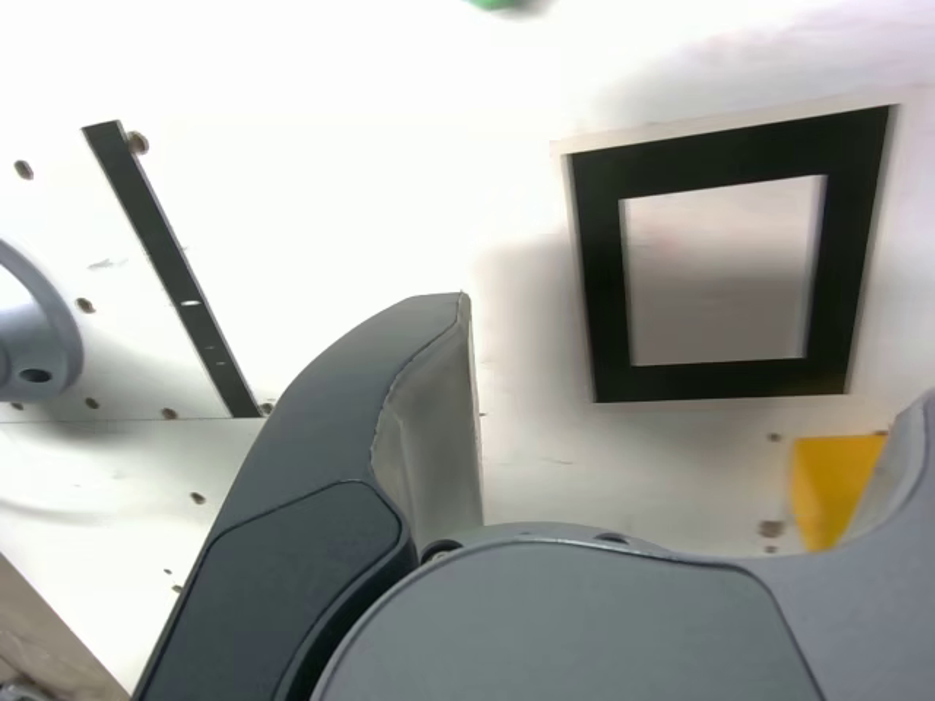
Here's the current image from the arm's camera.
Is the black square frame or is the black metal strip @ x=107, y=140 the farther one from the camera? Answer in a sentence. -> Seen from the camera, of the black square frame and the black metal strip @ x=107, y=140 the further one is the black metal strip.
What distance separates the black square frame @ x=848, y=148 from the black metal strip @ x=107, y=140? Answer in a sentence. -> The distance from the black square frame @ x=848, y=148 to the black metal strip @ x=107, y=140 is 271 millimetres.
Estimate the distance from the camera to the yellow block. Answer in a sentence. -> In camera coordinates, the yellow block has a depth of 216 millimetres.
